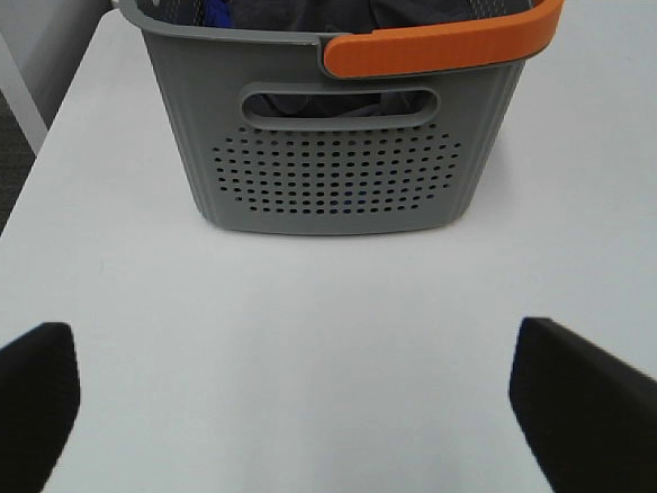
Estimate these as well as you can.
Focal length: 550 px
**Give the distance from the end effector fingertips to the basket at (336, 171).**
11 inches.

